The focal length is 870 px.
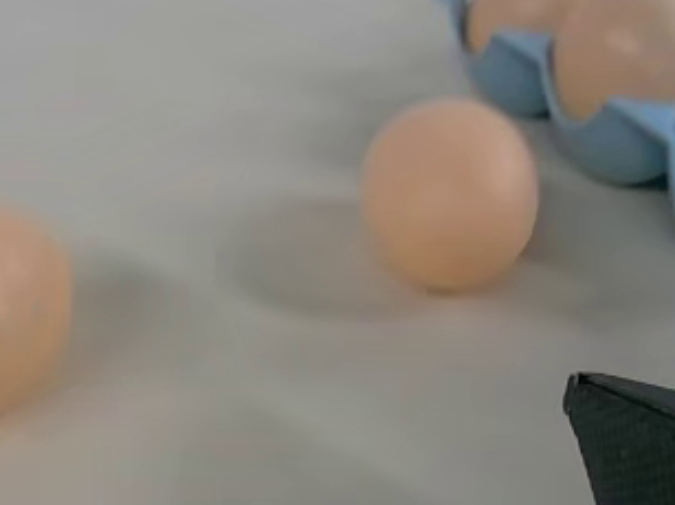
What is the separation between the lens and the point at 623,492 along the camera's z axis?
0.093 m

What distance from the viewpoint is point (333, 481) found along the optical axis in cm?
15.0

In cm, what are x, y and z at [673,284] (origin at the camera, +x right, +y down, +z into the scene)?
(7.9, 0.8, 21.9)

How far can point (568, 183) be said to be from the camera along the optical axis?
254mm

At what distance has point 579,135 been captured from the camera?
237 mm

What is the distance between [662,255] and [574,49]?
0.185 feet

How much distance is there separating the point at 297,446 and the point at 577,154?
0.424 ft

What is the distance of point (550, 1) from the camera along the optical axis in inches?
10.07

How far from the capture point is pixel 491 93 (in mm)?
274

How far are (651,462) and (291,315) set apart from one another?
115mm

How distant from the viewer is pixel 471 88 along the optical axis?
1.007ft

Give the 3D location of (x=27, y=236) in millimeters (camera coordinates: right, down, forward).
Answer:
(-58, -3, 157)

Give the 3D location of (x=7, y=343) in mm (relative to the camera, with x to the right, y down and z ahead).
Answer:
(-58, 16, 146)

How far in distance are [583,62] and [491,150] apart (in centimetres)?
5.6

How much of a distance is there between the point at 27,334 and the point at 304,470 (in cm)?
5.5

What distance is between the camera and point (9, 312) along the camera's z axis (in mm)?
147

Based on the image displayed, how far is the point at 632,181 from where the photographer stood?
0.242m
